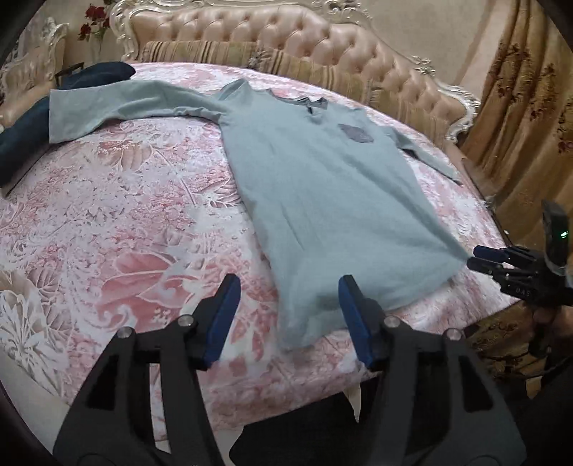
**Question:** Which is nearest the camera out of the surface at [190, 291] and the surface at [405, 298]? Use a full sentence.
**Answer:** The nearer to the camera, of the surface at [190, 291] and the surface at [405, 298], is the surface at [190, 291].

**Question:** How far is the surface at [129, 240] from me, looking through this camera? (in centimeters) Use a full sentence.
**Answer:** The depth of the surface at [129, 240] is 15.0 centimeters.

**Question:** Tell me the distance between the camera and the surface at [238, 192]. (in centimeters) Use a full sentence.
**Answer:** Relative to the camera, the surface at [238, 192] sits at a depth of 21.9 centimeters.

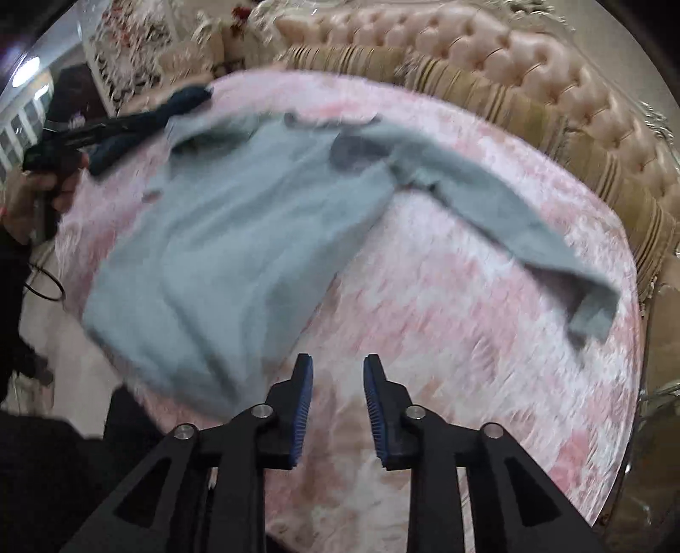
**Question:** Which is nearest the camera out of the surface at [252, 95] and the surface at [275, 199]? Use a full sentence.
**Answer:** The nearer to the camera, of the surface at [252, 95] and the surface at [275, 199], is the surface at [275, 199].

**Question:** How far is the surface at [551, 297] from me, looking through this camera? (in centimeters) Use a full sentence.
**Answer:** The depth of the surface at [551, 297] is 20.6 centimeters.

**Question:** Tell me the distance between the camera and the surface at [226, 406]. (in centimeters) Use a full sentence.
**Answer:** Relative to the camera, the surface at [226, 406] sits at a depth of 17.2 centimeters.

